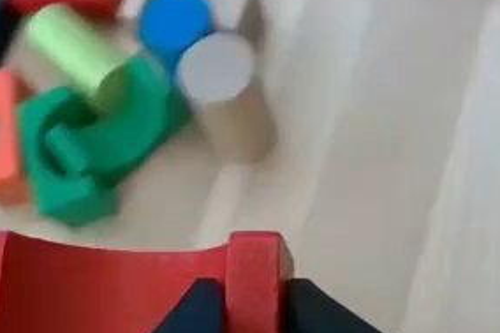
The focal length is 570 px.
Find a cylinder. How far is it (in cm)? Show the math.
Pixel: (217, 74)
Edge pixels: (195, 117), (261, 84)
Span in pixels = sqrt((261 - 195)^2 + (117 - 84)^2) = 74 px
Actual span ≈ 2.8 cm
Distance from the camera = focal length * actual span / span in pixels = 570 * 2.8 / 74 = 21.6 cm
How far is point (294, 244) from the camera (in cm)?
24.8
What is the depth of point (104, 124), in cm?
27.3
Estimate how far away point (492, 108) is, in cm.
23.9
